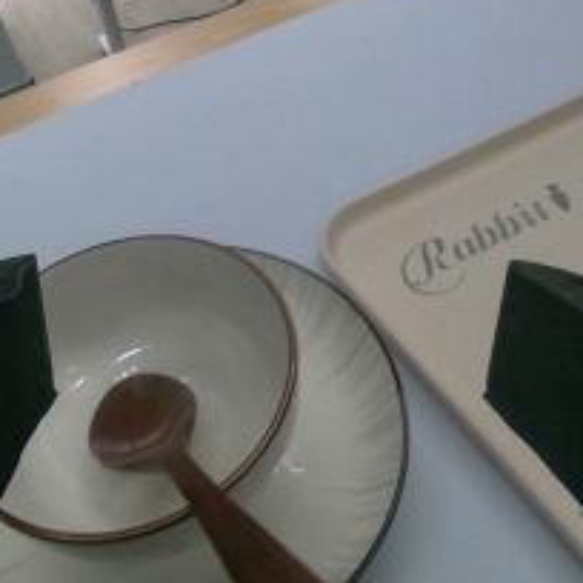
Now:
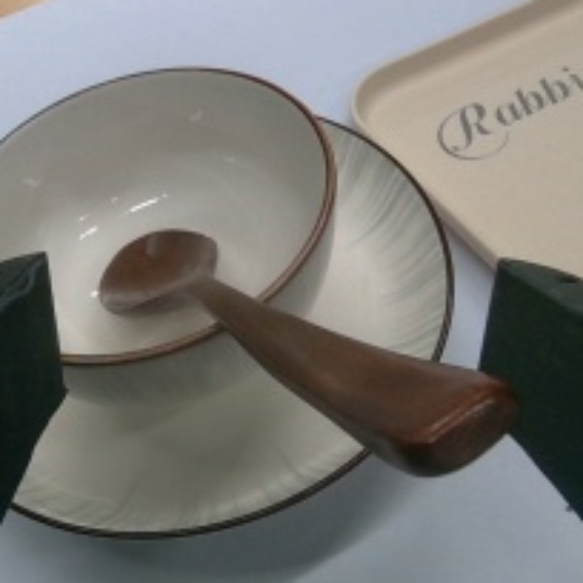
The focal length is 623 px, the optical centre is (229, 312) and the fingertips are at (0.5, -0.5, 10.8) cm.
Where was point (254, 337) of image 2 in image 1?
[218, 535]
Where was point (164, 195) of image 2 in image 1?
[148, 345]
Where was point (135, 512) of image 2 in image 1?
out of view
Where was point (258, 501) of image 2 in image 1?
out of view
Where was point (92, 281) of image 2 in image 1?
[81, 428]
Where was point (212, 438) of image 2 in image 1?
[191, 580]
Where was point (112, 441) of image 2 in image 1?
out of view
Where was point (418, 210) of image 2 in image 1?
[380, 358]
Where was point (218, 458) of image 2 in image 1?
out of view
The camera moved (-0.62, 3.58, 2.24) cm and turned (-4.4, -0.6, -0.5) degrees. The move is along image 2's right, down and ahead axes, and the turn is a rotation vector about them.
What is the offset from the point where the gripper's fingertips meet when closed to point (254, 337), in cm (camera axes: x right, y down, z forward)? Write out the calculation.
Same point in image 1: (218, 535)
Lens distortion: small
Without the rotation = (218, 535) rotated by (4.4, 0.6, 0.5) degrees = (223, 482)
Shift in y = 482 − 337 = 145 px
Pixels from centre = 482 − 312 = 170 px
Depth = (focal length × move down − pixels from centre × move ahead) ÷ shift = (623 × 3.58 − 170 × 2.24) ÷ 145 = (2230.34 − 380.8) ÷ 145 = 1849.54 ÷ 145 = 12.8 cm
Right of the camera = (x − centre x) × depth ÷ focal length = (254 − 229) × 12.8 ÷ 623 = 0.5 cm
Down from the camera = (y − centre y) × depth ÷ focal length = (337 − 312) × 12.8 ÷ 623 = 0.5 cm
From the fingertips = (right, down, depth) − fingertips = (0.5, 0.5, 12.8) − (0.5, -0.5, 10.8) = (0.0, 1.0, 2.0) cm
Would closing now pinch that exact spot? no
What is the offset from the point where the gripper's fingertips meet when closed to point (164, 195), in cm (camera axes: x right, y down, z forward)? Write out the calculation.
Same point in image 1: (148, 345)
Lens distortion: small
Without the rotation = (148, 345) rotated by (4.4, 0.6, 0.5) degrees = (155, 296)
Shift in y = 296 − 195 = 101 px
Pixels from centre = 296 − 312 = -16 px
Depth = (focal length × move down − pixels from centre × move ahead) ÷ shift = (623 × 3.58 − (-16) × 2.24) ÷ 101 = (2230.34 − (-35.84)) ÷ 101 = 2266.18 ÷ 101 = 22.4 cm
Right of the camera = (x − centre x) × depth ÷ focal length = (164 − 229) × 22.4 ÷ 623 = -2.3 cm
Down from the camera = (y − centre y) × depth ÷ focal length = (195 − 312) × 22.4 ÷ 623 = -4.2 cm
From the fingertips = (right, down, depth) − fingertips = (-2.3, -4.2, 22.4) − (0.5, -0.5, 10.8) = (-2.8, -3.7, 11.6) cm
Would closing now pinch that exact spot? no
